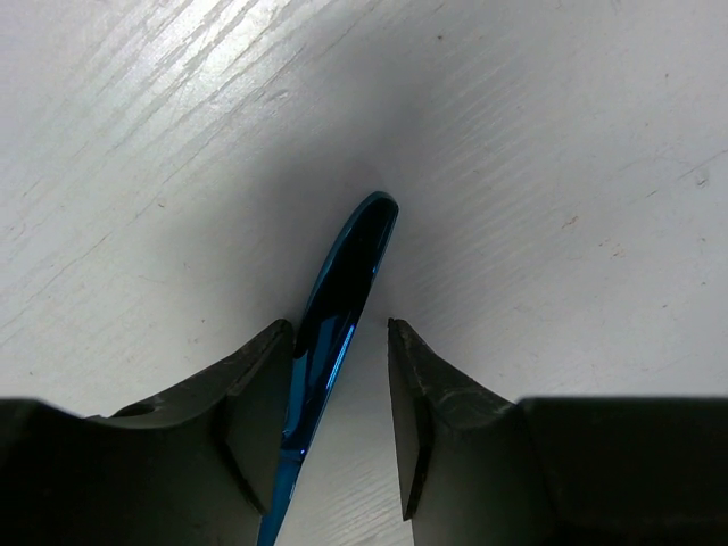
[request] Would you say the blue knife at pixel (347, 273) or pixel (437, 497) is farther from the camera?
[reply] The blue knife at pixel (347, 273)
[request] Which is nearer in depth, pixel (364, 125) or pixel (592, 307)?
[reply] Pixel (364, 125)
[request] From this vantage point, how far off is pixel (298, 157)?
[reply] 12.4cm
